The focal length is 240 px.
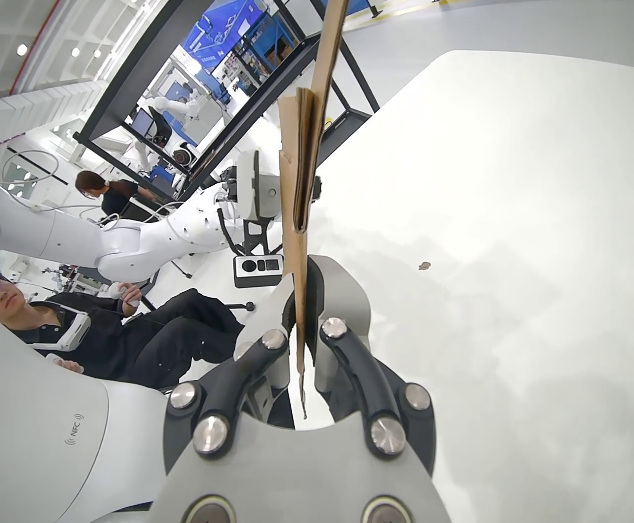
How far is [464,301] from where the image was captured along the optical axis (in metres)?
0.253

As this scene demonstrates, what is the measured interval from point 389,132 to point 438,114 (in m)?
0.094

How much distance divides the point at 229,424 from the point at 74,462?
0.388 m

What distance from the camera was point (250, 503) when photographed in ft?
0.155

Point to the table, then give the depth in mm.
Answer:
(495, 198), 277 mm

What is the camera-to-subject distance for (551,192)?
0.238m

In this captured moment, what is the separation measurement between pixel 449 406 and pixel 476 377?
37mm

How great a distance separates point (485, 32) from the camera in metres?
1.354

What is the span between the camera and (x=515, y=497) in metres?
0.162

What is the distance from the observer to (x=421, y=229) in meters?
0.326

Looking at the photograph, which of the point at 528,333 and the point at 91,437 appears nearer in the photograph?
the point at 528,333

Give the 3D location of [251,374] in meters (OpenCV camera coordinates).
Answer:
(-0.017, 0.034, 0.073)

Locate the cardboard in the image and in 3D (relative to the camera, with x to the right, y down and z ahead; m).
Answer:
[297, 174], at (-0.004, -0.029, 0.079)

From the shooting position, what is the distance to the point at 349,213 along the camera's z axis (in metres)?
0.436

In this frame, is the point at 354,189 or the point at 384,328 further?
the point at 354,189

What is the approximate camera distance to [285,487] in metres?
0.050

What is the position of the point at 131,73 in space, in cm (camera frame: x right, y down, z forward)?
(-47.6, -51.3, 60.2)

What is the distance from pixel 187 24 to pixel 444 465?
115.1cm

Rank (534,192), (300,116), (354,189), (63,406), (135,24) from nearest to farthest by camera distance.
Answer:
(300,116) → (534,192) → (63,406) → (354,189) → (135,24)
